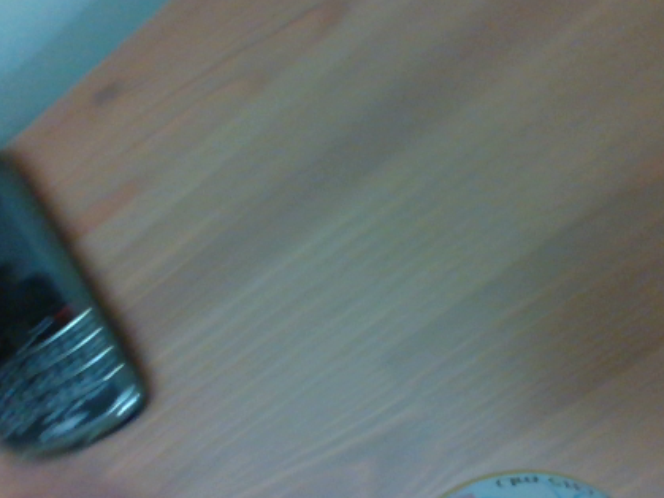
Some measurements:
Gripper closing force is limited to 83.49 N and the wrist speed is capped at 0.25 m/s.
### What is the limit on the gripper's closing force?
83.49 N

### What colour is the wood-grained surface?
The wood-grained surface is brown.

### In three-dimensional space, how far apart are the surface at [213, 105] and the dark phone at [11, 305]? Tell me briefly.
My estimate is 0.110 m.

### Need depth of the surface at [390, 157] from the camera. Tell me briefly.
Close to 0.330 m.

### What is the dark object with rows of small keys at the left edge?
A phone with a keyboard

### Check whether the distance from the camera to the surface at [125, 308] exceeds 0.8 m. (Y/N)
N

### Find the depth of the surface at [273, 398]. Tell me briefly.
I'd say 0.344 m.

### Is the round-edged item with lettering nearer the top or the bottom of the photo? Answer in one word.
Bottom

